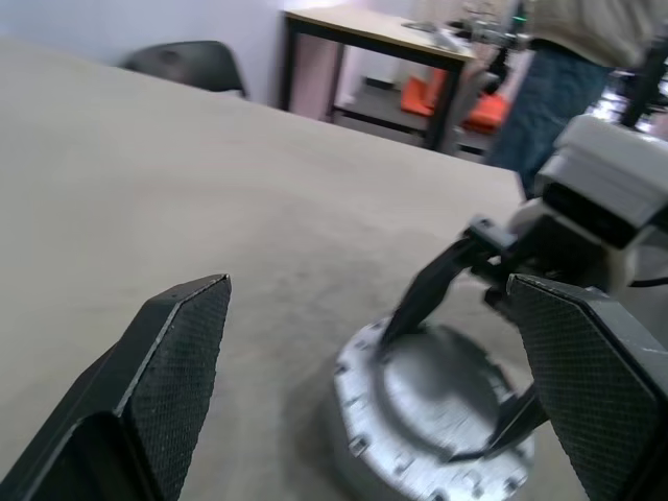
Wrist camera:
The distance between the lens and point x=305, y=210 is 36.3 centimetres.
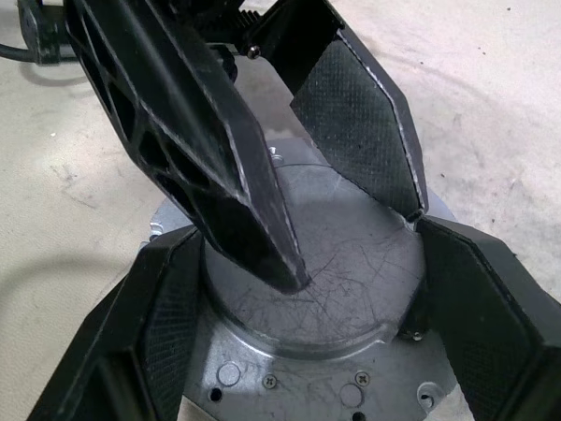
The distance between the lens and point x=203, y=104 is 6.7 centimetres.
